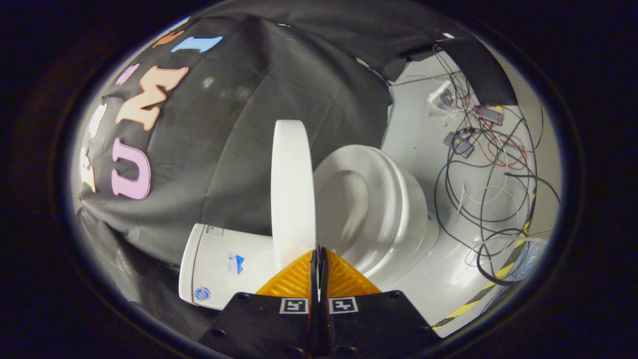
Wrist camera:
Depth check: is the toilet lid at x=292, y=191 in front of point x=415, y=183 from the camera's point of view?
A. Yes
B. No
A.

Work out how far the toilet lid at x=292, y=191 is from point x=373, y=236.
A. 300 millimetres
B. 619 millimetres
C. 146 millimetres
C.

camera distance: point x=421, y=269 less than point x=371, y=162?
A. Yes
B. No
B.

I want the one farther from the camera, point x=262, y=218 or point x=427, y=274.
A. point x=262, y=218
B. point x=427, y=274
A.

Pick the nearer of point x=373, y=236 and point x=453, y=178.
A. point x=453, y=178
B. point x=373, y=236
B.

